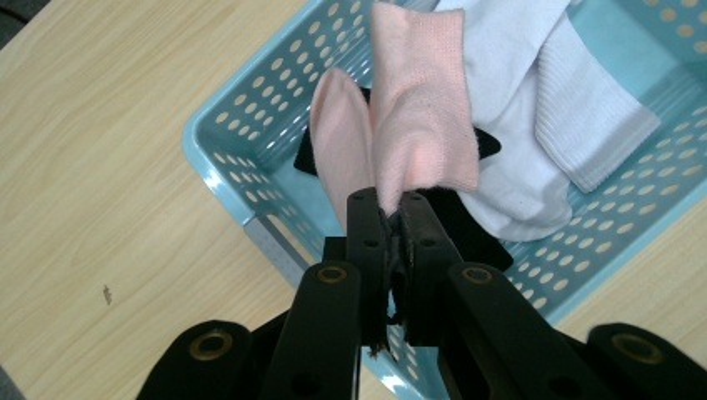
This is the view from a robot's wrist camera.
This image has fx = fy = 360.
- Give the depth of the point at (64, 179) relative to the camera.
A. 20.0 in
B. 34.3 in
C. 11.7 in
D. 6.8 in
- C
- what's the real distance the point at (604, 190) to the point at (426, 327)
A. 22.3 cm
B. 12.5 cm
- A
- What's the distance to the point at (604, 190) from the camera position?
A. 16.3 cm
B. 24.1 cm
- B
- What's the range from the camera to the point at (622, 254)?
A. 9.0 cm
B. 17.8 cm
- B
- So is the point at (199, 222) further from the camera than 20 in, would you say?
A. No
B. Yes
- A
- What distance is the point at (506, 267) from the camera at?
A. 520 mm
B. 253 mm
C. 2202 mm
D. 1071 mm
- B
